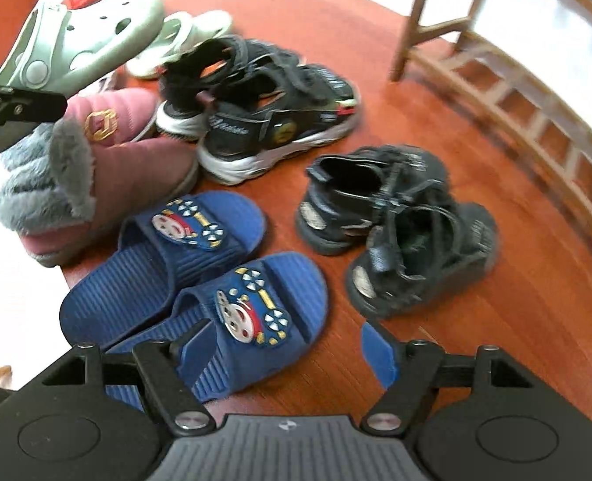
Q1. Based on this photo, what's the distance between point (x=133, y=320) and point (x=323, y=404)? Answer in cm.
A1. From point (x=133, y=320) to point (x=323, y=404) it is 16.1 cm.

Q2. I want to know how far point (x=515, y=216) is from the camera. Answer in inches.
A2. In camera coordinates, point (x=515, y=216) has a depth of 12.5 in.

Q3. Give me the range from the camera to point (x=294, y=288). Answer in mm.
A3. Point (x=294, y=288) lies at roughly 237 mm from the camera.

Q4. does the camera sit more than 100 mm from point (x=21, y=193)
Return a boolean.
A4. True

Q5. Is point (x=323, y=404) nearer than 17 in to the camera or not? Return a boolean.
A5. True

